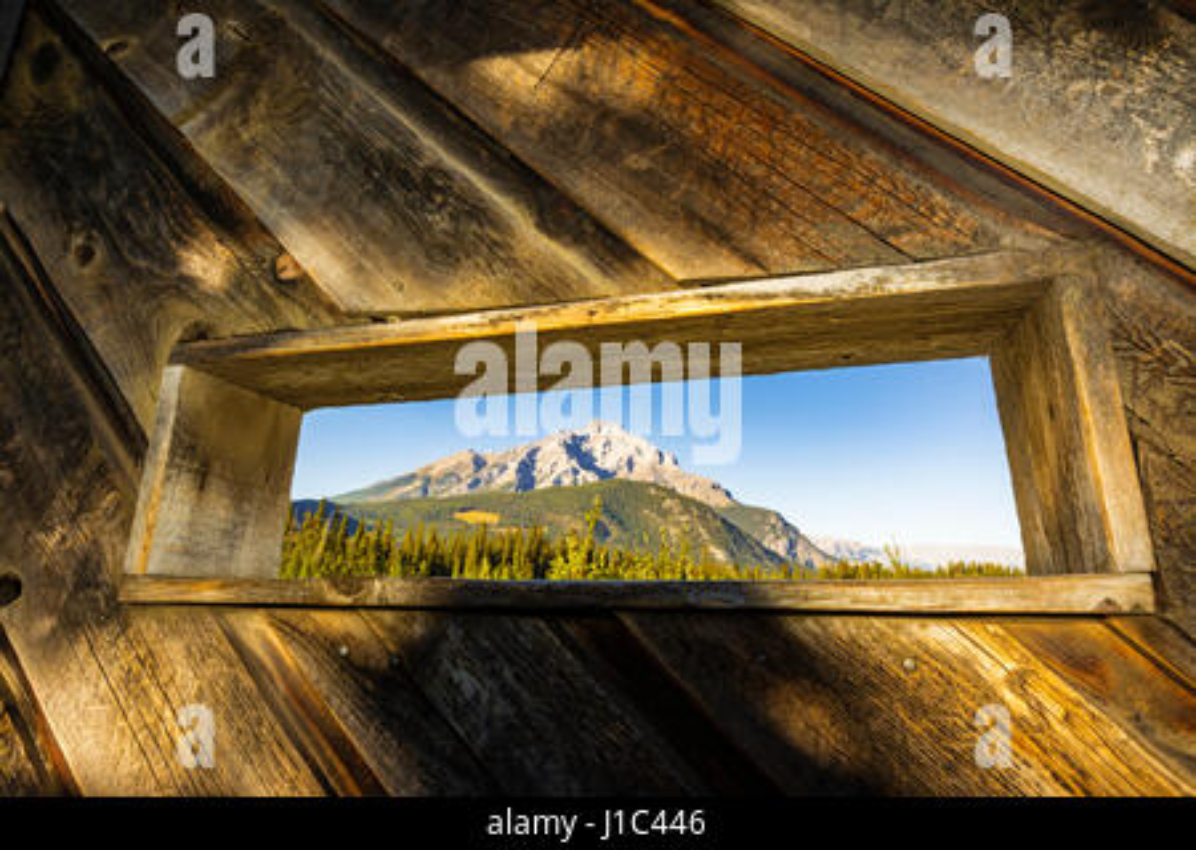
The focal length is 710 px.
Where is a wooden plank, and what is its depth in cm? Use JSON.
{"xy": [663, 591], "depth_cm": 55.9}
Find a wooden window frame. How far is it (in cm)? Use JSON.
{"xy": [777, 328], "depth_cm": 63.9}
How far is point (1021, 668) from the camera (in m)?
0.51
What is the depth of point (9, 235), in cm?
82.5
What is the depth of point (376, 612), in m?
0.62
